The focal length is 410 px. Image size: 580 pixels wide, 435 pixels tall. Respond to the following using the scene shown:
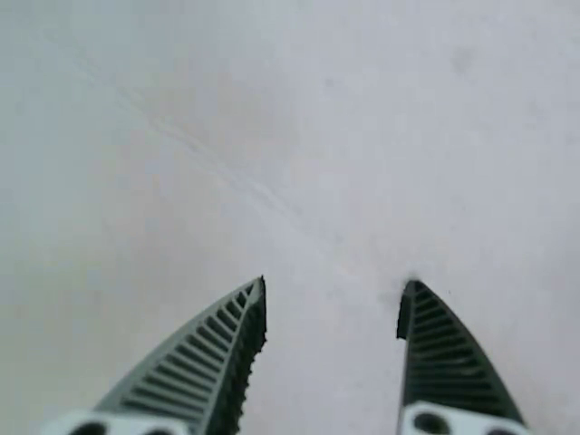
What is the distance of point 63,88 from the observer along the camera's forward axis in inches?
11.14

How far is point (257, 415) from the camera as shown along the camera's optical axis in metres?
0.241

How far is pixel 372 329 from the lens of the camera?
0.244 m

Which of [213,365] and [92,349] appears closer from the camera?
[213,365]

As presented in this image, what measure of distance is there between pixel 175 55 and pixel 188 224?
0.117 meters

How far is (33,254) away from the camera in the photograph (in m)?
0.267

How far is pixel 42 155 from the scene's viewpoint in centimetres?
27.7

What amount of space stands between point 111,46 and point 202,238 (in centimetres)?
15.1

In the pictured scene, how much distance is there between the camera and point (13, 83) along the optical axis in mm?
287

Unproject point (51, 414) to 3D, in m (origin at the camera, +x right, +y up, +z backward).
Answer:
(-0.146, -0.120, -0.250)

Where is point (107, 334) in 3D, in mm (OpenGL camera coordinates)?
(-113, -72, -255)

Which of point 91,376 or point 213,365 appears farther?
point 91,376

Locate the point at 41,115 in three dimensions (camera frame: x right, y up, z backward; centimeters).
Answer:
(-17.0, 7.0, -28.1)

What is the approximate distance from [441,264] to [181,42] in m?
0.225

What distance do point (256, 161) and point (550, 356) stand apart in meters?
0.209

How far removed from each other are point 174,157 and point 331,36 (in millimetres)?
132

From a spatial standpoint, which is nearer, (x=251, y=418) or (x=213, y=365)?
(x=213, y=365)

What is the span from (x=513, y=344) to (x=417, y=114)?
0.149 m

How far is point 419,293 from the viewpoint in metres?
0.117

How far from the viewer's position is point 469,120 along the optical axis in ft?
0.850

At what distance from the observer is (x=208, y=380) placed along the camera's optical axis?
89 mm
